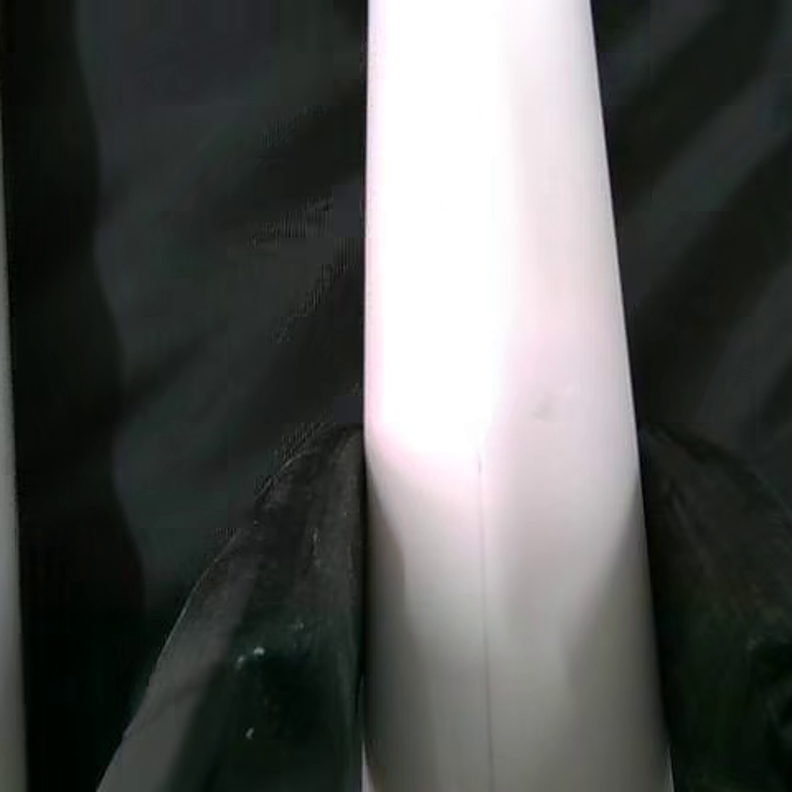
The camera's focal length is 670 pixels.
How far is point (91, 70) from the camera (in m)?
0.120
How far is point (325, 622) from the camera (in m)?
0.061
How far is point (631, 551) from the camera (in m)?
0.074
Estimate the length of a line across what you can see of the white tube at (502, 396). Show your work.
Physical size ≈ 3.4 cm
Endpoints: (367, 396), (631, 396)
Apparent size = 631 − 367 = 264 px
